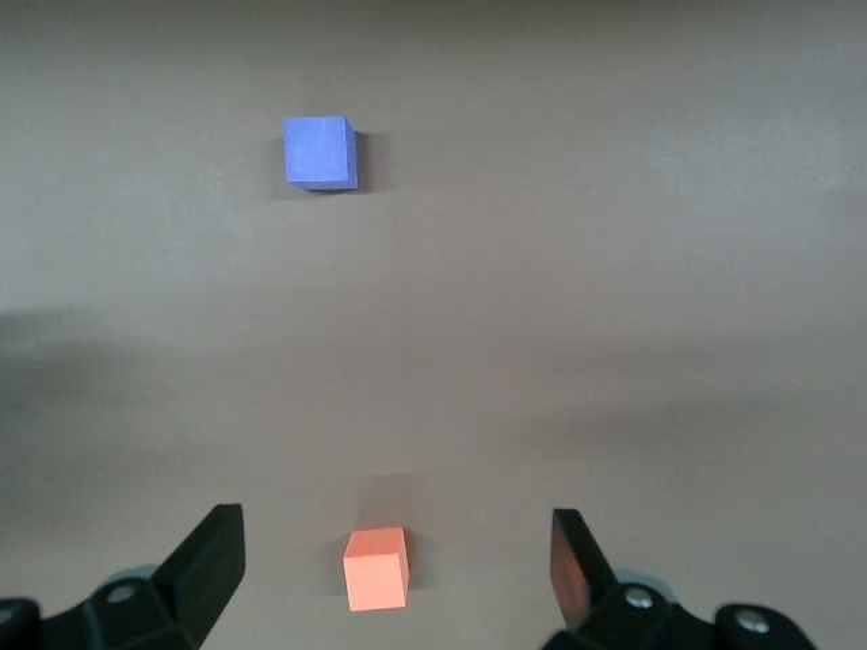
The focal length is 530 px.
From this view, does the sky-blue block at pixel (317, 142) appear wider than 5 cm? Yep.
Would a 10 cm gap between the fingers be wide enough for the orange block at pixel (374, 558)? Yep.
Which direction in the image, down or up, should the orange block at pixel (374, 558) be moved toward the sky-blue block at pixel (317, 142)? Up.
